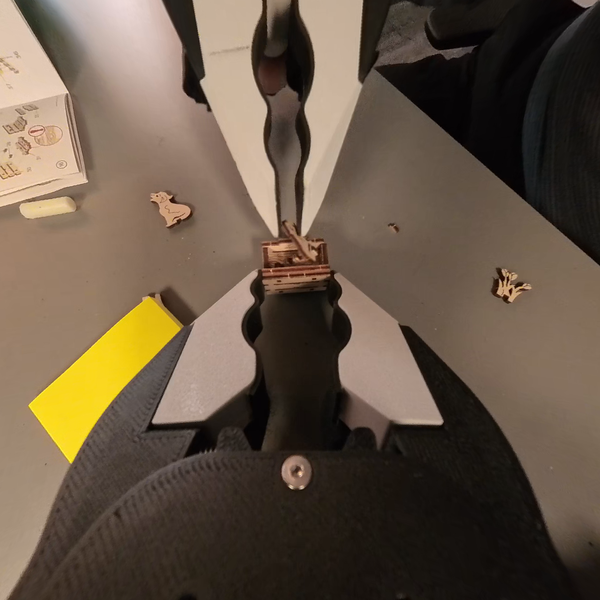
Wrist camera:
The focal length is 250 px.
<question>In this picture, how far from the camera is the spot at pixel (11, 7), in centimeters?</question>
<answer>16.5 cm</answer>
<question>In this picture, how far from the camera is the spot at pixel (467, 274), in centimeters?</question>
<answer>16.1 cm</answer>
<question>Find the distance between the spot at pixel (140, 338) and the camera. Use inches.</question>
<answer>5.3 in</answer>
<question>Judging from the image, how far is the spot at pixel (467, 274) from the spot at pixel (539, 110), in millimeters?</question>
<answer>205 mm</answer>
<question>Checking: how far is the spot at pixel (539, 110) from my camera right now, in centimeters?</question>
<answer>23.1 cm</answer>
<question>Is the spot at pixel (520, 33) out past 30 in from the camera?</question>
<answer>no</answer>
